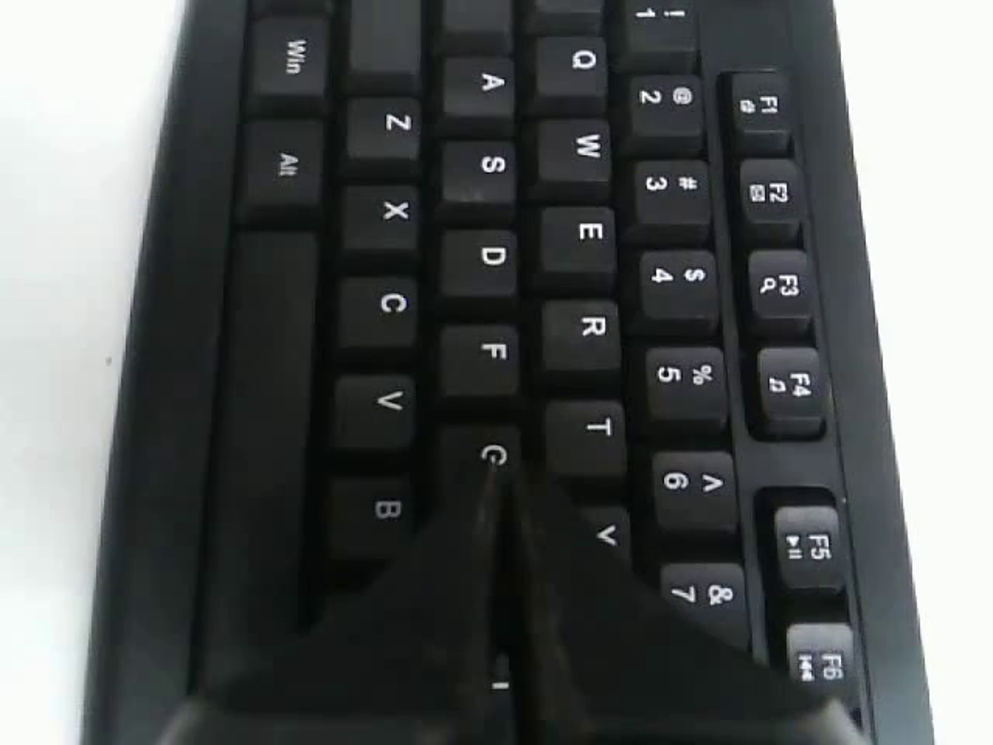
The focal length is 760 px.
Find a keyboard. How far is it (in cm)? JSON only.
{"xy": [460, 236], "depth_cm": 14.6}
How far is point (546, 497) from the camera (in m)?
0.10
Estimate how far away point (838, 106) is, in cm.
15.8
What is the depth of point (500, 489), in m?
0.10
